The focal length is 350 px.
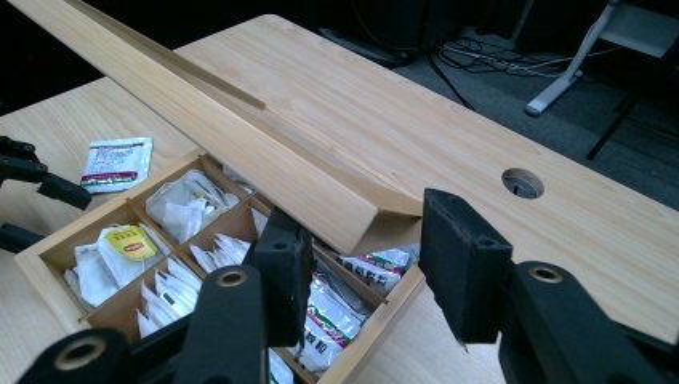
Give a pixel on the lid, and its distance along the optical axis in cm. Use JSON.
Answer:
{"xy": [241, 136], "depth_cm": 8.6}

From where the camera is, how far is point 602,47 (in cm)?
176.5

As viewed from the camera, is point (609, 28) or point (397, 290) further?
point (609, 28)

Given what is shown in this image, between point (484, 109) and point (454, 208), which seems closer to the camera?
point (454, 208)

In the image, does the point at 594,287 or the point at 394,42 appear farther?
the point at 394,42

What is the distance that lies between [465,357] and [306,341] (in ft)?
0.482

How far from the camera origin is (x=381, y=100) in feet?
1.675

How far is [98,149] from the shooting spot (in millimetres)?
409

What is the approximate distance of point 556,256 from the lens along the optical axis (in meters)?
0.354

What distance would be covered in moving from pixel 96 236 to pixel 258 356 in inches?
11.20

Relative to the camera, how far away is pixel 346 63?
1.871 feet

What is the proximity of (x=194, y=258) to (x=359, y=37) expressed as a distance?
184.4 centimetres

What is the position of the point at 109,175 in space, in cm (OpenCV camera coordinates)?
(-25.5, -1.9, 38.4)

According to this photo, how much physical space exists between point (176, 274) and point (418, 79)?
1712 mm

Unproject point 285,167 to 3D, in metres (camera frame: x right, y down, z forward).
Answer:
(-0.012, -0.006, 0.081)

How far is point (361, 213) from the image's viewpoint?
0.074 meters

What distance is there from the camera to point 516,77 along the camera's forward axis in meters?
1.808

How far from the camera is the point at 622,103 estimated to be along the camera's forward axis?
5.510ft
